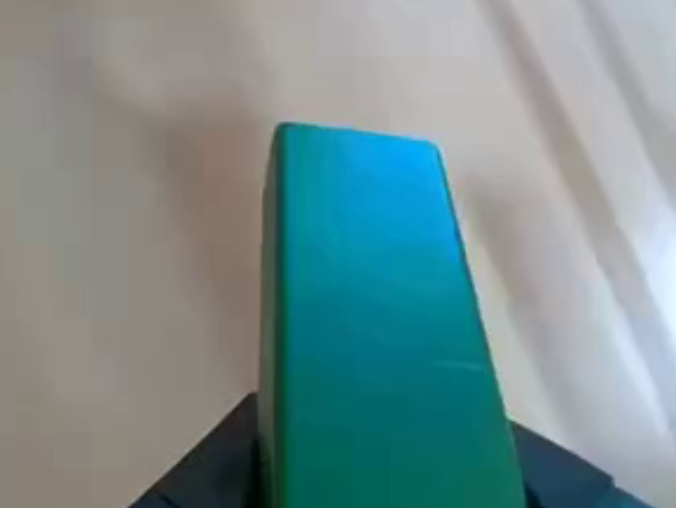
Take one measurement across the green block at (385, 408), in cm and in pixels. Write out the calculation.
Actual size: about 2.4 cm
Edge pixels: (263, 412), (501, 405)
Apparent size = sqrt((501 - 263)^2 + (412 - 405)^2) = 238 px
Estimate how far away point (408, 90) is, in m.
0.243
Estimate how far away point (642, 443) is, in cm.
24.4
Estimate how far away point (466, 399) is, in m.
0.077
